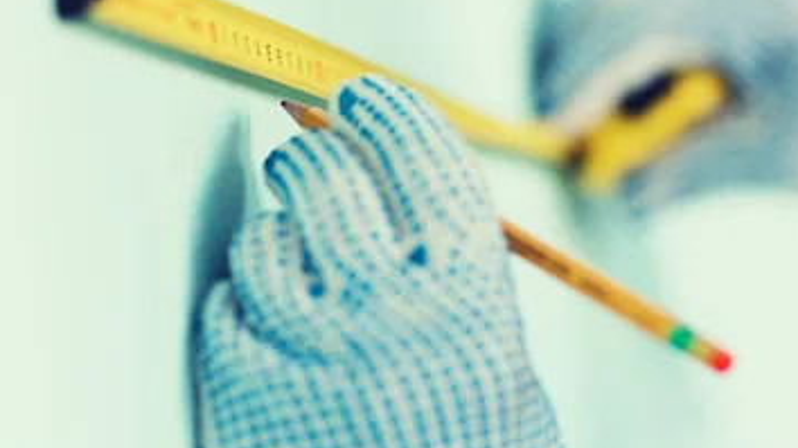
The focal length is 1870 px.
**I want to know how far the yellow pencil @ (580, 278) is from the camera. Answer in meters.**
Around 0.573 meters.

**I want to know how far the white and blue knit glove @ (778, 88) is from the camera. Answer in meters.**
Around 0.738 meters.

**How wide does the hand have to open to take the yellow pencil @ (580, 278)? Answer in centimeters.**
Around 0.8 centimeters.

